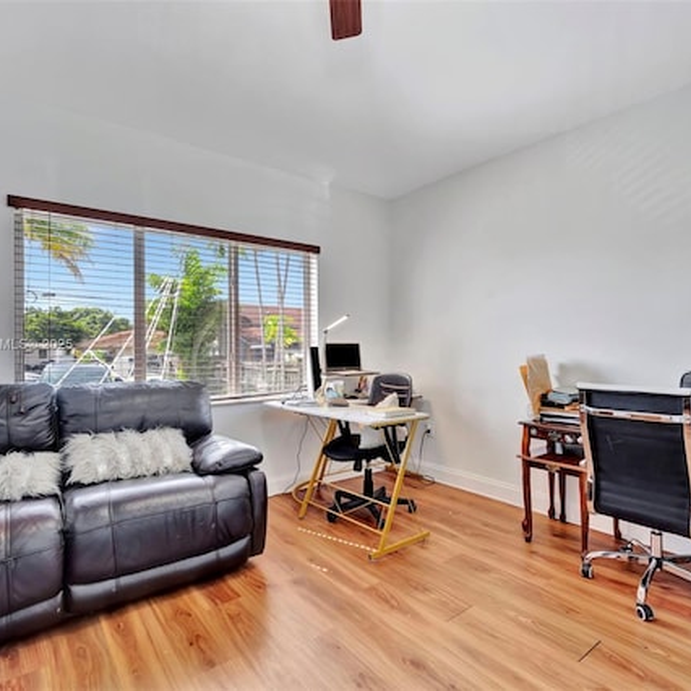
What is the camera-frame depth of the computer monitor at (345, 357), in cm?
381.8
